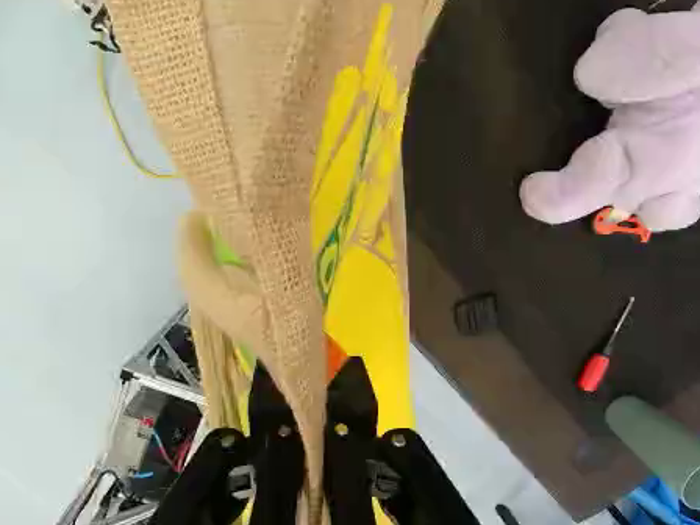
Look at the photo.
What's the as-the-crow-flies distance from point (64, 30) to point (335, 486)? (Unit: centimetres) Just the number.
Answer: 141.1
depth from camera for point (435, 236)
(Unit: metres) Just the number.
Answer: 0.596
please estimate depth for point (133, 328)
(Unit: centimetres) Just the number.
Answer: 123.6
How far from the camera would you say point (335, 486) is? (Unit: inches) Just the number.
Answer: 4.2
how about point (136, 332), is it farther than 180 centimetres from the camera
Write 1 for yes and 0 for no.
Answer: 0
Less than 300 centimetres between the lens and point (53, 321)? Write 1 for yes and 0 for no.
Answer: 1
